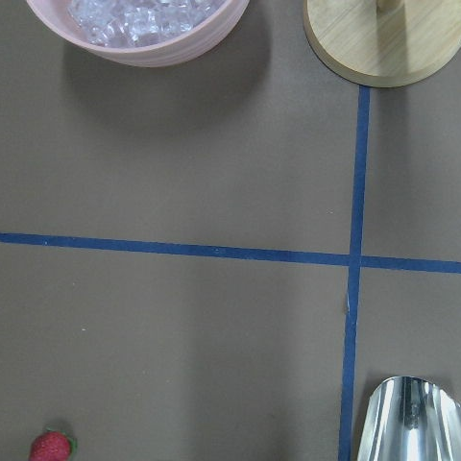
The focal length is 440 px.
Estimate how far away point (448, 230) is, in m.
0.390
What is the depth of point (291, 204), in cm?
40.5
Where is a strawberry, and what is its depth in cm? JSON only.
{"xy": [54, 446], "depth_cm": 38.2}
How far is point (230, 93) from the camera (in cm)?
42.0
